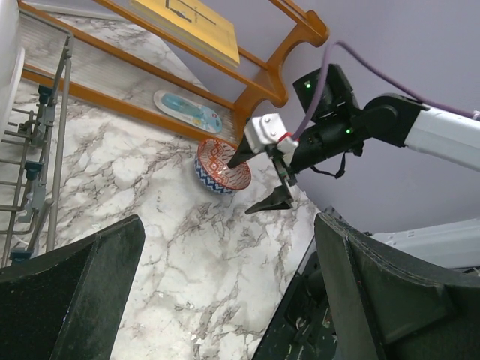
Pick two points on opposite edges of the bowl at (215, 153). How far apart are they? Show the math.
True size ~ 10.9 cm
Edge pixels: (200, 144), (238, 190)
Size in the image = sqrt((238 - 200)**2 + (190 - 144)**2) = 60 px
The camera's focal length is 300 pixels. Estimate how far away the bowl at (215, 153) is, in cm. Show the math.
Depth = focal length * true size / size in the image = 300 * 10.9 / 60 = 54.5 cm
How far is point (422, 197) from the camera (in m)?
0.690
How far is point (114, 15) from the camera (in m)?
0.708
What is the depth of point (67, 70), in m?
0.288
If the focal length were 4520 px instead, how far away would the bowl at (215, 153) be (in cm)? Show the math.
Depth = focal length * true size / size in the image = 4520 * 10.9 / 60 = 821.1 cm
